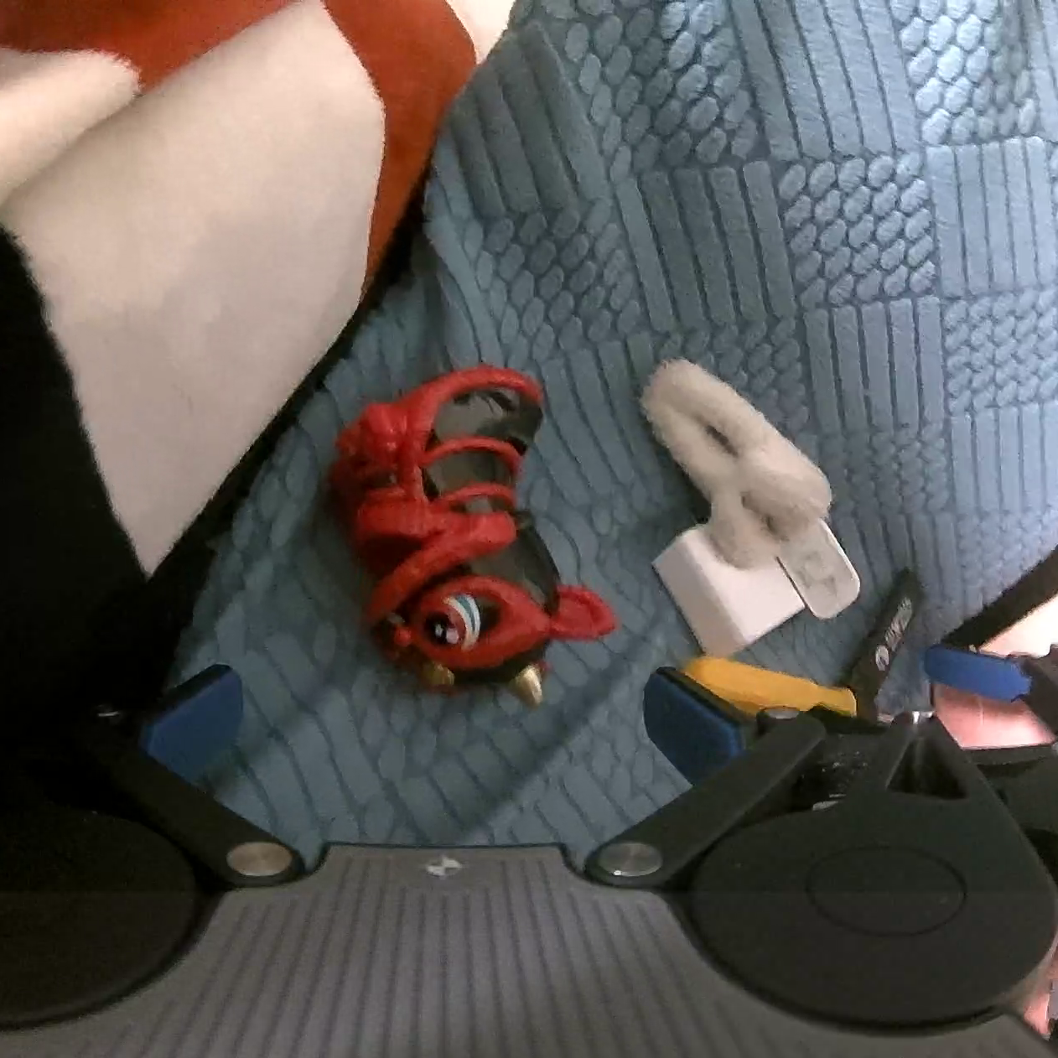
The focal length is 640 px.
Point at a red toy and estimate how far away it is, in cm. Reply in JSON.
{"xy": [469, 599], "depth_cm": 16.6}
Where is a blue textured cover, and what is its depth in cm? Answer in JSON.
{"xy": [850, 206], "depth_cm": 17.4}
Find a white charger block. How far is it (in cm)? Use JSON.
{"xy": [729, 607], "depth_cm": 22.9}
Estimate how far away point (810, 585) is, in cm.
24.3
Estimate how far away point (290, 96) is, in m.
0.12
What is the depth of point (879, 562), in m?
0.26
